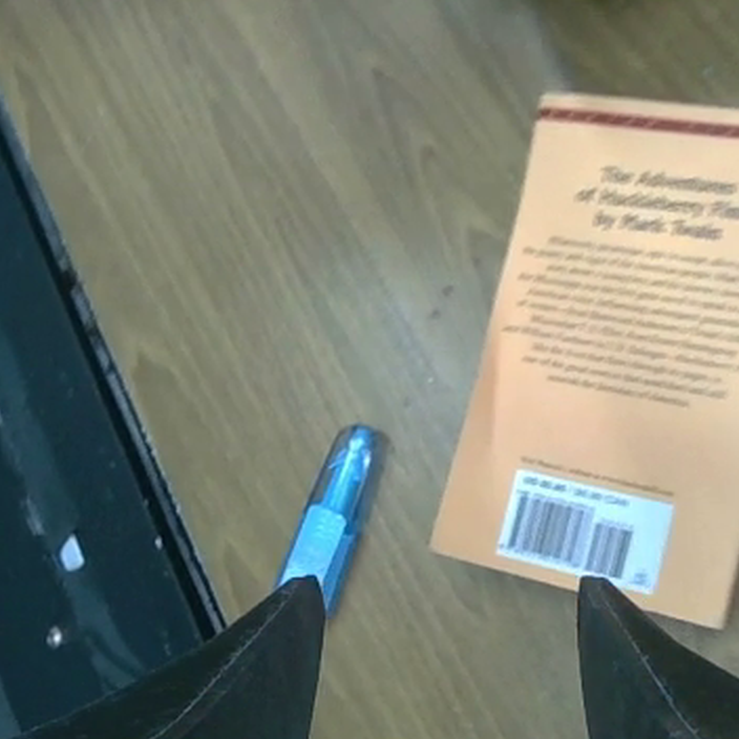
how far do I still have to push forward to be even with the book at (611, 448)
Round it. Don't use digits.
Twelve centimetres
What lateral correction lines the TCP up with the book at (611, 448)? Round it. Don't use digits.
Right: five centimetres
